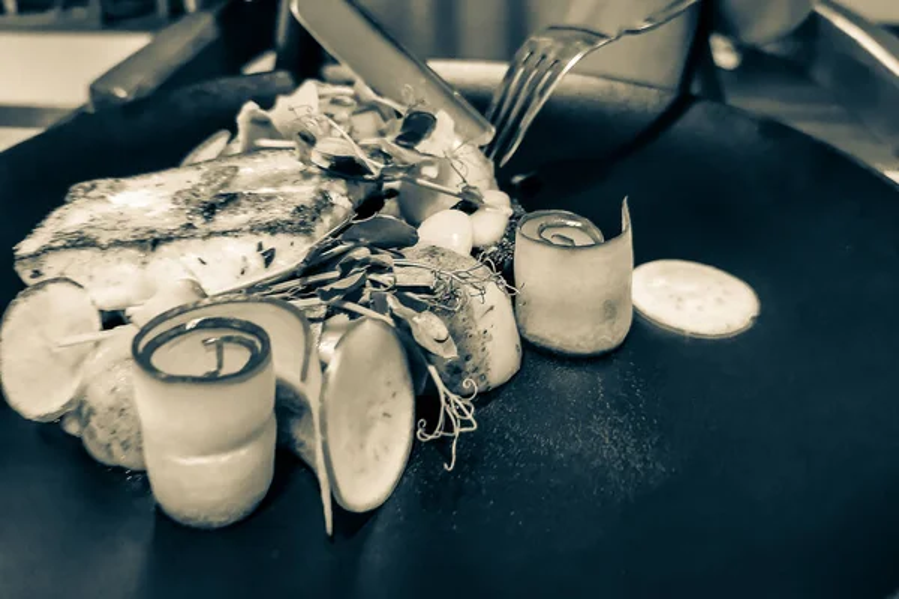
Give an estimate of the overall length of the round vegetable slice at pixel (367, 415). Measure in millimetres. Just the number.

42

how long is the grilled fish fillet at pixel (186, 225)
Measure in millimetres. Just the number.

91

Which lies at a shorter distance from the camera: the round vegetable slice at pixel (367, 415) or the grilled fish fillet at pixel (186, 225)?

round vegetable slice

